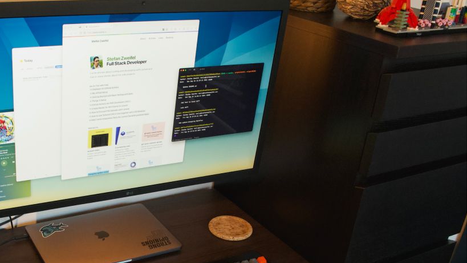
<question>What is the distance between the monitor at (108, 95) and the silver laptop at (100, 240), measured point to point?</question>
<answer>0.35 m</answer>
